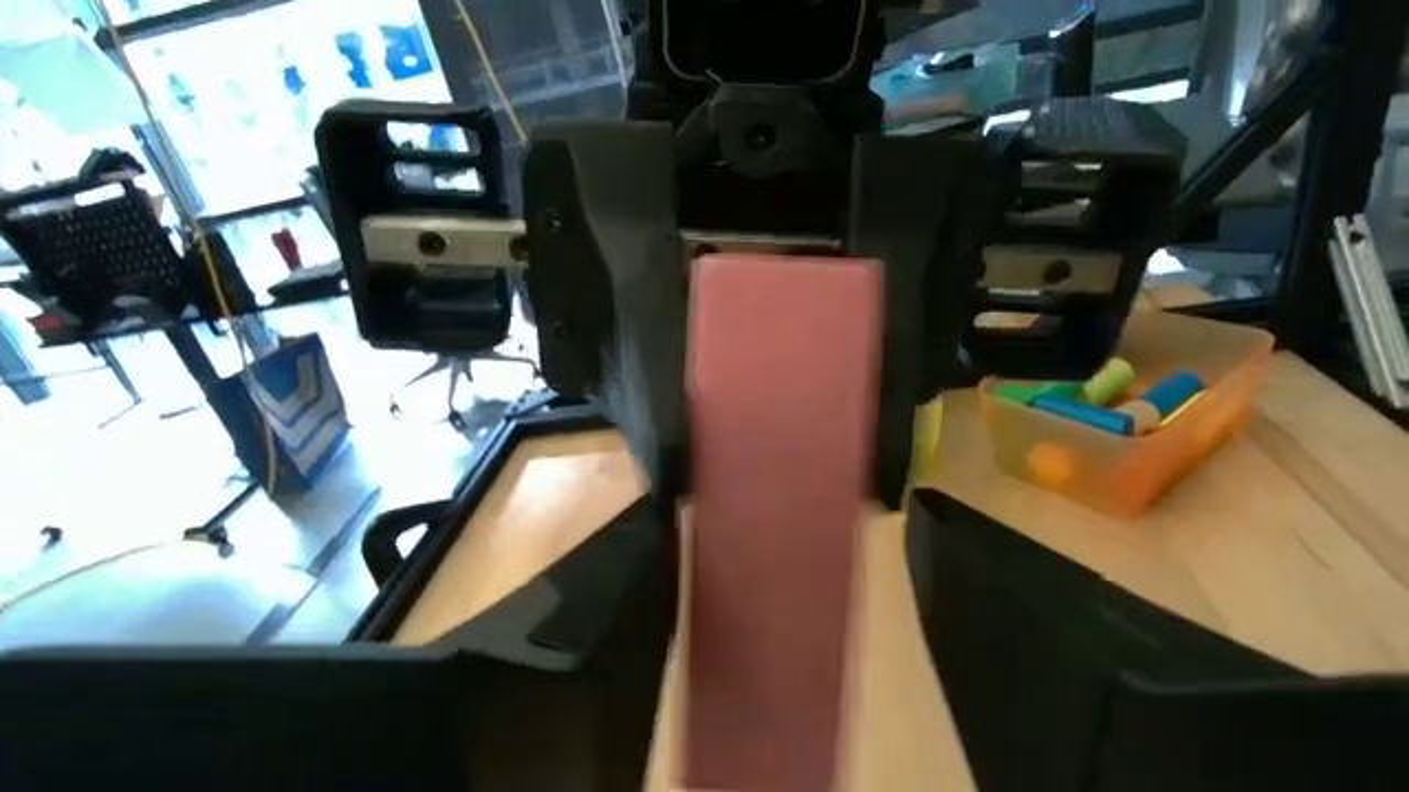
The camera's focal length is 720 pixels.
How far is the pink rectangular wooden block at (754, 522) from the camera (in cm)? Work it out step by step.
True size ~ 2.2 cm
Edge pixels: (694, 520), (857, 527)
Size in pixels = sqrt((857 - 694)**2 + (527 - 520)**2) = 163 px
Distance = focal length * true size / size in pixels = 720 * 2.2 / 163 = 9.7 cm
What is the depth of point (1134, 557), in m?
0.432
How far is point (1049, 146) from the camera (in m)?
0.154
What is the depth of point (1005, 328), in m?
0.187
